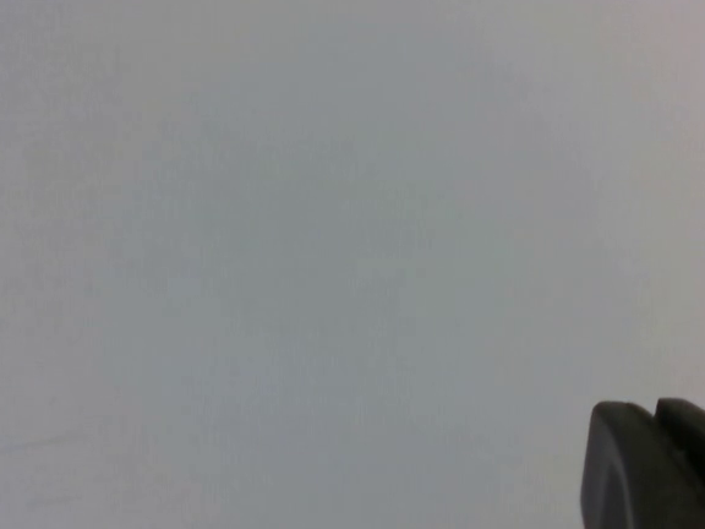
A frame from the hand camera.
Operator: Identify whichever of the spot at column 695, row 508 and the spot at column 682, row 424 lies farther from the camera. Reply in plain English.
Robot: Between the spot at column 695, row 508 and the spot at column 682, row 424, the one lying at greater depth is the spot at column 682, row 424.
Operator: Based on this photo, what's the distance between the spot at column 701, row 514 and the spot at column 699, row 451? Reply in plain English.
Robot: Taking depth into account, the spot at column 701, row 514 and the spot at column 699, row 451 are 0.7 inches apart.
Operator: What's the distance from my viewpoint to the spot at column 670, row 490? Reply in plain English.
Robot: The spot at column 670, row 490 sits 3.3 inches from the camera.
